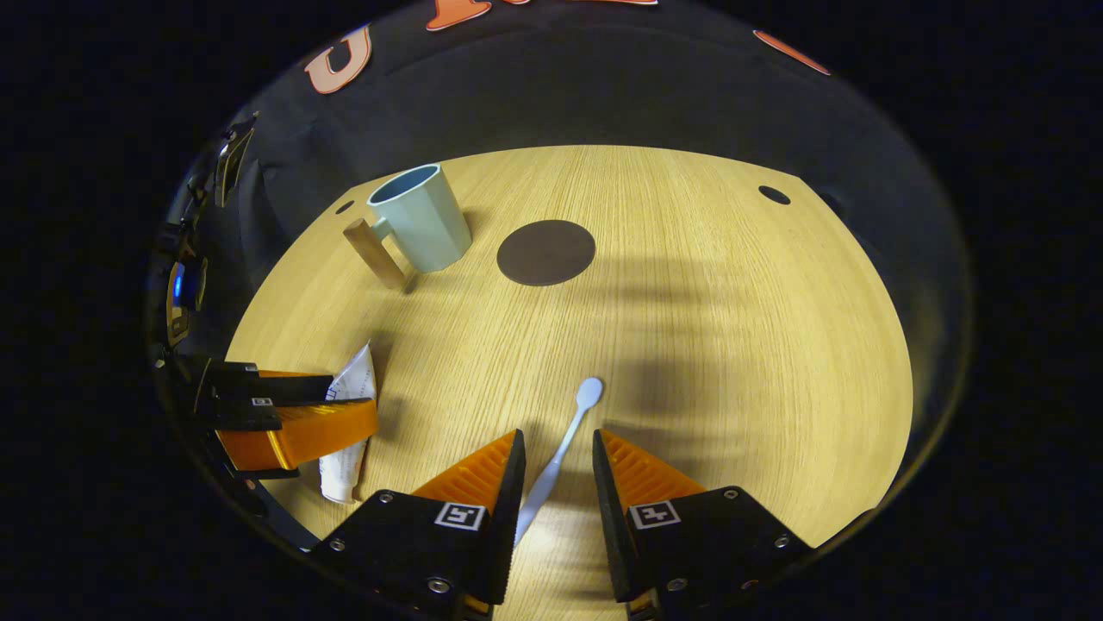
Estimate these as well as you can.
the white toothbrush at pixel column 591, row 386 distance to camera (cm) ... 18
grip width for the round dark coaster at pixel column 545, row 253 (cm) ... 10
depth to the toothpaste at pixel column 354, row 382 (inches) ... 7
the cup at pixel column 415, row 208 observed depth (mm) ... 201
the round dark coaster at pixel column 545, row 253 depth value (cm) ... 26
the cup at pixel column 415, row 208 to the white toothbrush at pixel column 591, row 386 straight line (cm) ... 22
